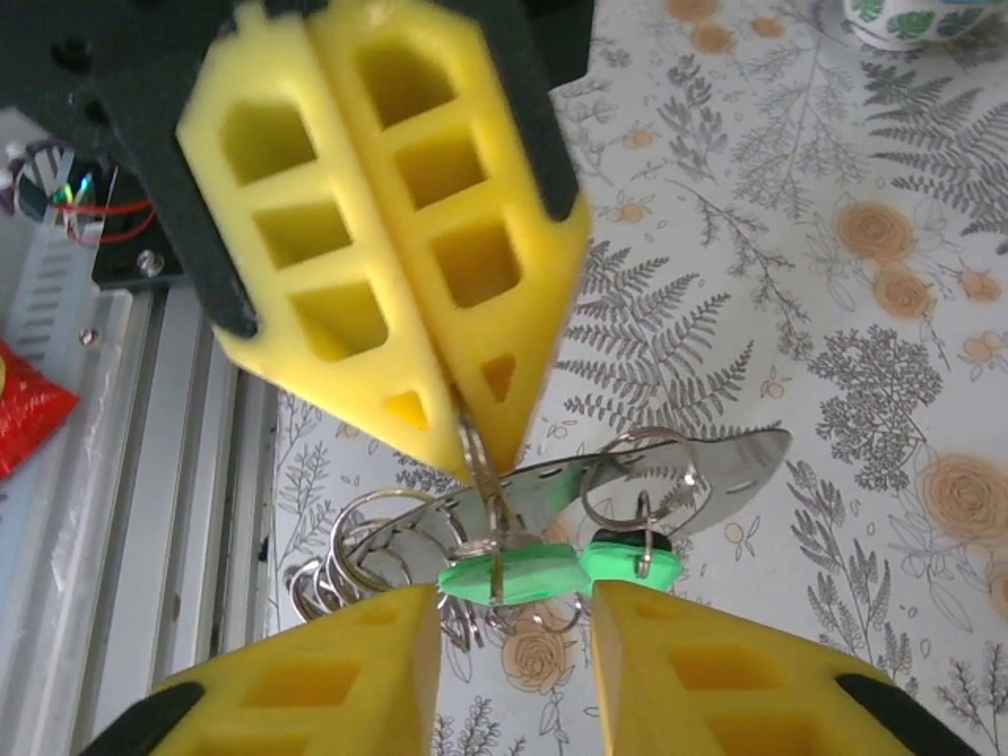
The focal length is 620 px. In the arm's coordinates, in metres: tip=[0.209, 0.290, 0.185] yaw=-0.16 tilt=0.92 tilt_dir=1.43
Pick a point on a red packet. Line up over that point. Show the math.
Red packet: pixel (37, 405)
Going straight down, the gripper lands at: (527, 663)
Error right in the picture ≈ -0.233 m
Error up in the picture ≈ 0.115 m
Picture right, in the arm's axes = (cos(yaw), sin(yaw)) = (cos(-0.16), sin(-0.16)) = (0.987, -0.159)
Picture up, in the arm's axes = (-sin(yaw), cos(yaw)) = (0.159, 0.987)
Move = error right × picture right + error up × picture up = -0.233 × (0.987, -0.159) + 0.115 × (0.159, 0.987) = (-0.212, 0.151) m
Target = tip + move = (0.209, 0.290) + (-0.212, 0.151) = (-0.003, 0.441) m
Distance to move = √((-0.212)² + 0.151²) = 0.260 m
Lined up before the move (within 0.02 m)? 0.260 ≥ 0.02, so no
